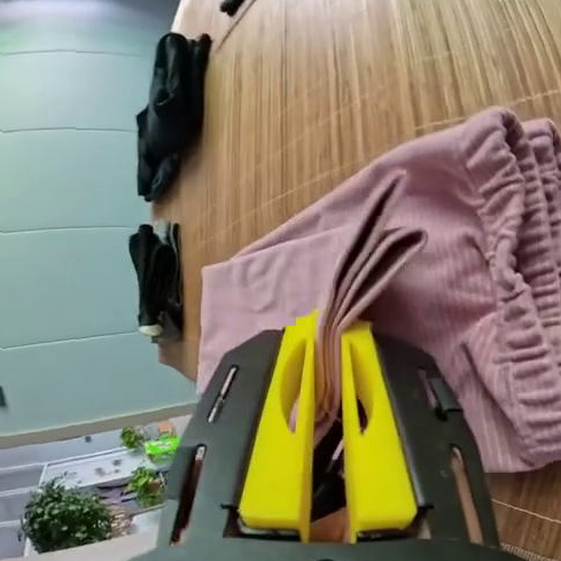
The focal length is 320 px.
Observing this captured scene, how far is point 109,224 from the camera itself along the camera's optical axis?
158.7 cm

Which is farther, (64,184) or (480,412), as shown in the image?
(64,184)

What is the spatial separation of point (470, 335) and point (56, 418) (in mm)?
1854

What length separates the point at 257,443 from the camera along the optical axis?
0.230 feet

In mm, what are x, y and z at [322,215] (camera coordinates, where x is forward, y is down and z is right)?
(291, -61, 38)

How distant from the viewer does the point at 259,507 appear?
55mm

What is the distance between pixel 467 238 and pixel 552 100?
10.7 cm

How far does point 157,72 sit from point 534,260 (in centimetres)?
79.0

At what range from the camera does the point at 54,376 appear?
1368 millimetres

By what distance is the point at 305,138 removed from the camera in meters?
0.346

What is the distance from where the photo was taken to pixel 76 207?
1500mm

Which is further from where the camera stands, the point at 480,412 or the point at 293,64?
the point at 293,64

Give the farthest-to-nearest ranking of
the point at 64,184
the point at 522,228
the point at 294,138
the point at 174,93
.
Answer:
the point at 64,184
the point at 174,93
the point at 294,138
the point at 522,228

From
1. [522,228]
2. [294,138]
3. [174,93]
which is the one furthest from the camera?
[174,93]

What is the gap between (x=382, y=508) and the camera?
0.169ft

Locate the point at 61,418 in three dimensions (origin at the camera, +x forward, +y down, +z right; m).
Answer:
(1.353, 0.641, -1.164)

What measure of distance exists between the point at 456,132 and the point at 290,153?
25.0cm

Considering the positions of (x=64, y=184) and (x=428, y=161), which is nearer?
(x=428, y=161)

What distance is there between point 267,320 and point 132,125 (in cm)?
179.7

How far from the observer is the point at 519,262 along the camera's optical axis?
0.129 meters

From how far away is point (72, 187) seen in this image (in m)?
1.494

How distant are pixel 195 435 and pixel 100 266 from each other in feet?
5.709

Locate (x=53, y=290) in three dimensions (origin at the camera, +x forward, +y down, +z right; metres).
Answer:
(1.414, 0.007, -1.148)
